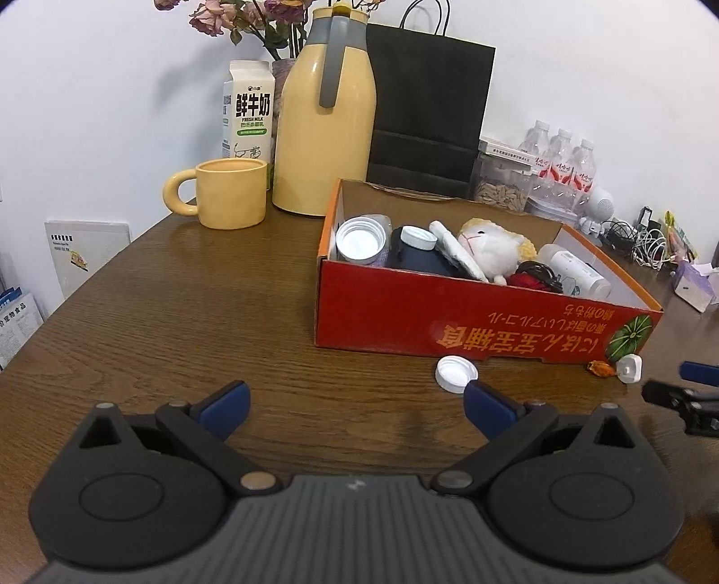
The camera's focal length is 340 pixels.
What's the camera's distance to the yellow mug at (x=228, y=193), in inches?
I'd estimate 14.6in.
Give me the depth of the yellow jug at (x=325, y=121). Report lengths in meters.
Maybe 0.389m.
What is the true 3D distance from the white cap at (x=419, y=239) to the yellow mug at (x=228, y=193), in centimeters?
24.6cm or so.
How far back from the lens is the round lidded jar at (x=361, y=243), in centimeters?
Estimated at 27.9cm.
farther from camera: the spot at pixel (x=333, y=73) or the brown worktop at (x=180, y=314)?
The spot at pixel (x=333, y=73) is further.
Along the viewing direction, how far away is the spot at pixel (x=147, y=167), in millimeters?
669mm.
